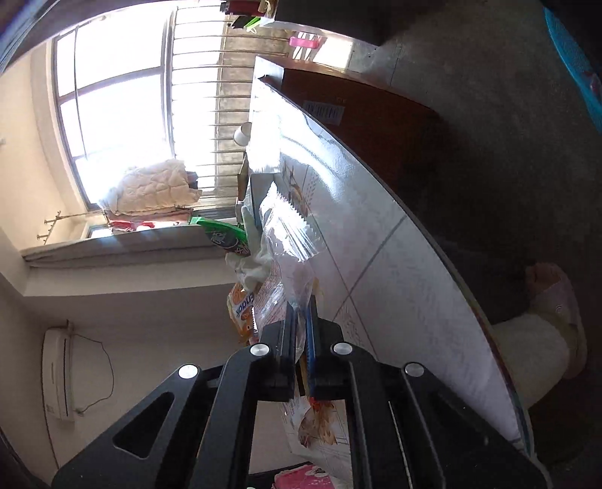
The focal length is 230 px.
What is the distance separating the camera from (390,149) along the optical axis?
56.8 cm

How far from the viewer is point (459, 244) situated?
1.607ft

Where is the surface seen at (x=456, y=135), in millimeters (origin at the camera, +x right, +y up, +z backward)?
(395, 286, -431)

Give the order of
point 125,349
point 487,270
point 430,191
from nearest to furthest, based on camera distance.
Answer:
point 487,270 → point 430,191 → point 125,349

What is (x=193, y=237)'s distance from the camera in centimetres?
135.5

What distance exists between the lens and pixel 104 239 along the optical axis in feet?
3.53

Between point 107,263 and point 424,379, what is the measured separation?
70.00 inches

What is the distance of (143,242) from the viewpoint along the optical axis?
4.064 ft

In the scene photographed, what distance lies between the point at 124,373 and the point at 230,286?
121.0 cm

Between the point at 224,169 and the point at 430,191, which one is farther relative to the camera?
the point at 224,169

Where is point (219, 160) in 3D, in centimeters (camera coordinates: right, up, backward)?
(-81.0, 90.9, -213.9)

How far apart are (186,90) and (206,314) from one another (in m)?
1.85

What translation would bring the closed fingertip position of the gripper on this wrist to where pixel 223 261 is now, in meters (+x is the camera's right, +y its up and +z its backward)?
(-0.499, -0.039, -1.336)

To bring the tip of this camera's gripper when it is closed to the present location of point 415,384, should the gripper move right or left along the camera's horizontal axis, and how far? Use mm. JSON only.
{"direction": "right", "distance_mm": 37}

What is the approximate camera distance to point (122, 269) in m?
1.21

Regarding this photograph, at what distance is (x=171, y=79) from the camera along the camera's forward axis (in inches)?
51.79

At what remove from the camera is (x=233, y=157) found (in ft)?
7.12

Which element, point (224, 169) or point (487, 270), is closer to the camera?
point (487, 270)

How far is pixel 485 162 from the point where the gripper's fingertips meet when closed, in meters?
0.54

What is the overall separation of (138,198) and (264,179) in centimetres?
186.3

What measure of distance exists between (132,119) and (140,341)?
6.377 ft

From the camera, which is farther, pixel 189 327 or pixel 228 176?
pixel 228 176

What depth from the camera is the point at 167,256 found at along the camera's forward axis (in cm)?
136.2

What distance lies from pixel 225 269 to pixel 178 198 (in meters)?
0.80

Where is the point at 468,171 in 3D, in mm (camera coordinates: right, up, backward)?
(408, 189, -427)

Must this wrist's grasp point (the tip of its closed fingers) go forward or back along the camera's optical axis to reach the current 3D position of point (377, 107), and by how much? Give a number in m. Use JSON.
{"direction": "forward", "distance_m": 0.328}

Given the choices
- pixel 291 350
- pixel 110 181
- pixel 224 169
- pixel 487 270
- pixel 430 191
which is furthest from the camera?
pixel 224 169
